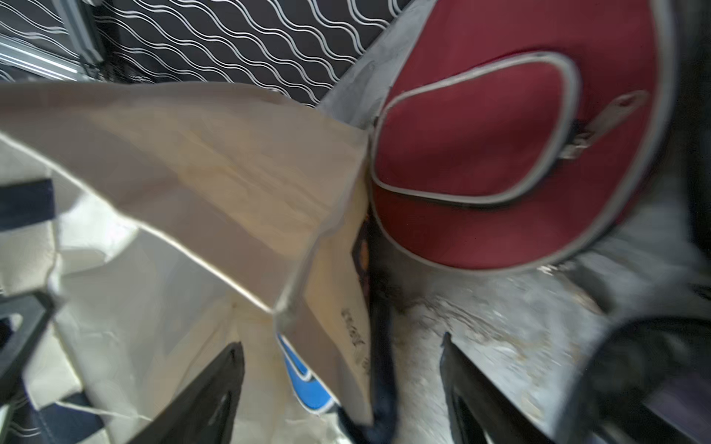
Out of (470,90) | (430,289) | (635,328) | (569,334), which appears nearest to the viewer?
(635,328)

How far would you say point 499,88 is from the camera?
14.8 cm

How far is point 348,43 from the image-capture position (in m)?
0.423

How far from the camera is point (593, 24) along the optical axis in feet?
0.390

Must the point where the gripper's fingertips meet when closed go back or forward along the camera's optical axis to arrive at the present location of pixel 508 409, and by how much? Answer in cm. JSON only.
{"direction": "back", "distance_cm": 2.9}

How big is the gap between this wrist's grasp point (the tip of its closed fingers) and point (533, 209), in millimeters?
111

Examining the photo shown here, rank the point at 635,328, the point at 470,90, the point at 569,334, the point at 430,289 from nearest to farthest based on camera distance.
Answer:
the point at 635,328 < the point at 569,334 < the point at 470,90 < the point at 430,289

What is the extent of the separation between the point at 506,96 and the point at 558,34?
1.31 inches

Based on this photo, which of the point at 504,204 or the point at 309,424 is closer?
the point at 504,204

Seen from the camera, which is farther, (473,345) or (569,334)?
(473,345)

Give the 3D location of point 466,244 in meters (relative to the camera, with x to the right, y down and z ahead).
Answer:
(0.075, 0.015, 0.158)

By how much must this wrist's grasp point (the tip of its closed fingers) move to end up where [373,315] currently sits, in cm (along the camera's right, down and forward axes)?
(2.6, 4.3, 16.2)

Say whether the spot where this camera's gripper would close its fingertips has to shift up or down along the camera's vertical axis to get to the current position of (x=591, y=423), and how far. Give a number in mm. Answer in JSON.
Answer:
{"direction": "down", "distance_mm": 28}

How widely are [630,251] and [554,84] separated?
83 millimetres

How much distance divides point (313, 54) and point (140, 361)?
0.475 metres

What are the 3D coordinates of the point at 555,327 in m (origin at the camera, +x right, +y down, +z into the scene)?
(0.114, 0.055, 0.136)

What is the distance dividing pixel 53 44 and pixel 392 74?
2.210 ft

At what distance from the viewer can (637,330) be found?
3.83 inches

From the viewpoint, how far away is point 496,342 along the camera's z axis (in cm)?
15.9

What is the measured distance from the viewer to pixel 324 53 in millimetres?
449

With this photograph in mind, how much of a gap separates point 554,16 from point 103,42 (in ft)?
2.223

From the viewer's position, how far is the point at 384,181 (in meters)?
0.225

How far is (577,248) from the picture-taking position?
113mm

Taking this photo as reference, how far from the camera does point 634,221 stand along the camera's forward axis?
0.389 feet

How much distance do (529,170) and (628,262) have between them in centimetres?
5.9

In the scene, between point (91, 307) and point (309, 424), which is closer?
point (91, 307)

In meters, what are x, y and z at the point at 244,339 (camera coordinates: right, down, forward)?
(-0.116, 0.127, 0.282)
